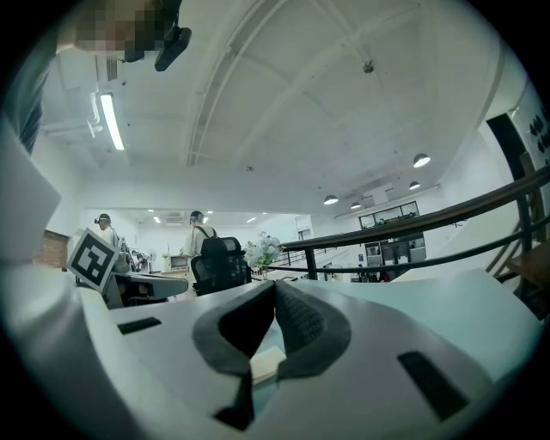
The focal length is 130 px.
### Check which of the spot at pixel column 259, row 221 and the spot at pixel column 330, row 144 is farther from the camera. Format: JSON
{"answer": "spot at pixel column 259, row 221"}

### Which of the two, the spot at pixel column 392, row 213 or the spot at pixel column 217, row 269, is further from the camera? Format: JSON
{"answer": "spot at pixel column 392, row 213"}

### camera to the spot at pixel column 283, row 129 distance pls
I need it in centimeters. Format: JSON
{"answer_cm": 262}

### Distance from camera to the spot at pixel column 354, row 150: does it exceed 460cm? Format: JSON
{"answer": false}

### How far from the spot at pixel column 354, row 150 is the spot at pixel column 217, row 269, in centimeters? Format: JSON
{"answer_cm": 443}

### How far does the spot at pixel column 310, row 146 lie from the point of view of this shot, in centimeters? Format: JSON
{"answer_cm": 319}

